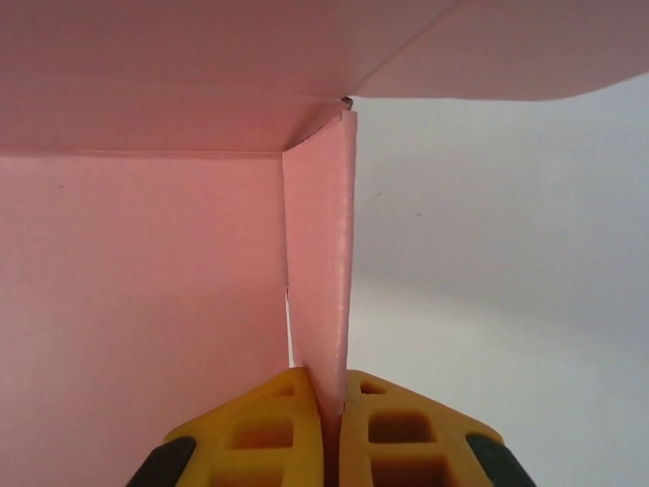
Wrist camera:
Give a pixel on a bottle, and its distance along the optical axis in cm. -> I don't see the bottle anywhere in the frame.
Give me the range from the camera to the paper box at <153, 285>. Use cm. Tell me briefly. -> Depth: 13.4 centimeters.
